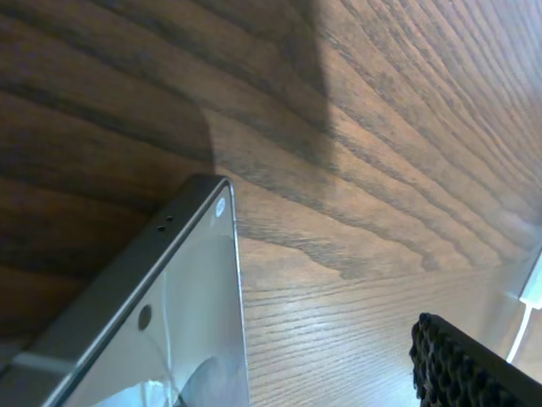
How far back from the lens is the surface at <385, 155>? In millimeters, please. about 146 mm
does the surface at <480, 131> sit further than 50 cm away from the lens no
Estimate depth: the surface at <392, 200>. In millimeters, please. about 162 mm
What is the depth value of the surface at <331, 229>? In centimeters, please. about 13.8 cm
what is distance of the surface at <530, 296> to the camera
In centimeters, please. about 50.2 cm
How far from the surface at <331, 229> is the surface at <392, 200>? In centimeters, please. about 4.1 cm
